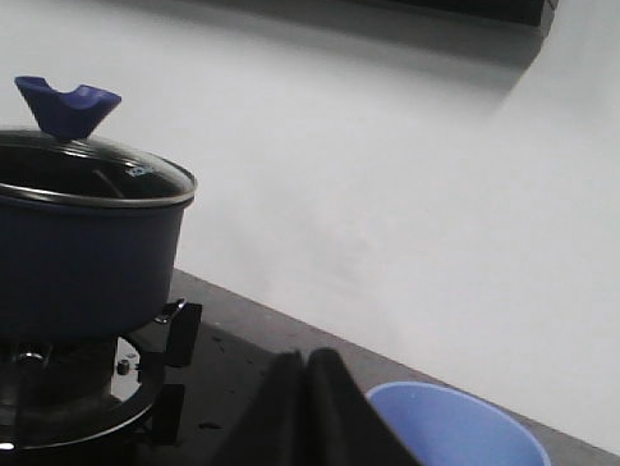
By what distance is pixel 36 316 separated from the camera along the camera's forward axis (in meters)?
0.336

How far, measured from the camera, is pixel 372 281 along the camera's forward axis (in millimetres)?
598

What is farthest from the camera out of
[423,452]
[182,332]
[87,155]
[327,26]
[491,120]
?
[327,26]

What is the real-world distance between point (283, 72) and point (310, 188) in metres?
0.117

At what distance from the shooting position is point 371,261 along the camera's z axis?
0.596 m

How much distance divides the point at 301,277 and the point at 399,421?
0.360m

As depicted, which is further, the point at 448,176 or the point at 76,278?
the point at 448,176

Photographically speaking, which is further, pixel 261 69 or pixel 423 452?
pixel 261 69

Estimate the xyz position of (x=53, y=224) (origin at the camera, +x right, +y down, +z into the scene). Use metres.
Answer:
(-0.131, -0.004, 0.322)

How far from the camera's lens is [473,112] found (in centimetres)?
53.3

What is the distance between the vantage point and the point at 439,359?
57.7 cm

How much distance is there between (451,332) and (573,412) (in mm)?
117

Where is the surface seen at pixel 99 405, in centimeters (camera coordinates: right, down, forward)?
(-13.4, 10.9, 40.0)

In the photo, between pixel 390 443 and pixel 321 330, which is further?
pixel 321 330

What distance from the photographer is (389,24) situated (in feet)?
1.826

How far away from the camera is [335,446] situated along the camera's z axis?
78 millimetres

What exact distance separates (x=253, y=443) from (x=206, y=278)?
2.049ft

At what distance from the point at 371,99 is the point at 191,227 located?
24.9 centimetres

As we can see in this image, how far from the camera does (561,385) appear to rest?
1.733 ft

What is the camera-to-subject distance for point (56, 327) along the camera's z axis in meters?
0.342

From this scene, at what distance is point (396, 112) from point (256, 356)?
0.248 m

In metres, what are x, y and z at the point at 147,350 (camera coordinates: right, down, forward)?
(-0.119, 0.085, 0.460)

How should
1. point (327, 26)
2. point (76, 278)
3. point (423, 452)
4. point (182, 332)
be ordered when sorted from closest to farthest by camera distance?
1. point (423, 452)
2. point (76, 278)
3. point (182, 332)
4. point (327, 26)
